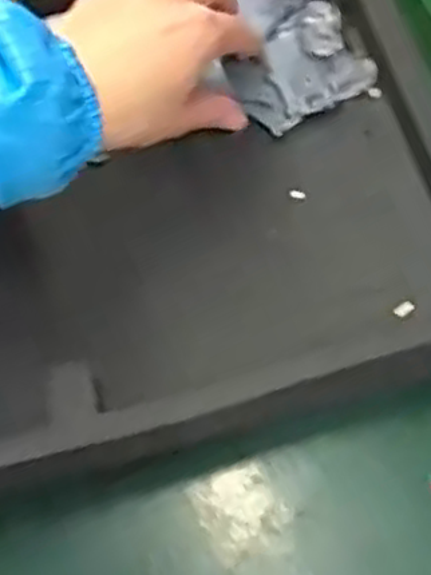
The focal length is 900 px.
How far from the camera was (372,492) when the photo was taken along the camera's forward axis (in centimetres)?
40.5

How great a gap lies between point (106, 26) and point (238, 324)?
0.489ft

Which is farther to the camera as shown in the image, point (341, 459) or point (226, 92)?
point (226, 92)

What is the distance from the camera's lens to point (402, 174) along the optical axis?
1.568 feet

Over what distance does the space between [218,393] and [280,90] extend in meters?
0.190

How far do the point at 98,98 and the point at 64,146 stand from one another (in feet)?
0.115

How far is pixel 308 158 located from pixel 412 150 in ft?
0.193

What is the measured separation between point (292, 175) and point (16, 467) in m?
0.203

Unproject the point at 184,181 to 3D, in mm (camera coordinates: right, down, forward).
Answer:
(-16, -56, 483)

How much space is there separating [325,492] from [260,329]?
81mm

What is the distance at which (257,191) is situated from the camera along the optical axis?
18.65 inches

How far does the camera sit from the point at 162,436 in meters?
0.399

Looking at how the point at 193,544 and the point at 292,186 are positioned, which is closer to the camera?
the point at 193,544

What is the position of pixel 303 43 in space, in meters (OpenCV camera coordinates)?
(0.050, -0.139, 0.513)

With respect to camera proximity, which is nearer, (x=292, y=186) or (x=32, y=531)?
(x=32, y=531)

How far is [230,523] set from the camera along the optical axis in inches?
15.95

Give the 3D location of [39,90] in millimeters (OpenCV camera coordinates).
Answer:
(-68, -77, 362)

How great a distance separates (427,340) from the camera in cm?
39.6

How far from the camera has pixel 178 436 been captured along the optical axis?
1.322ft

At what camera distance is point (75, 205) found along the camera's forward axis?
48.1 centimetres

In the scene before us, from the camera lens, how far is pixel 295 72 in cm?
50.5
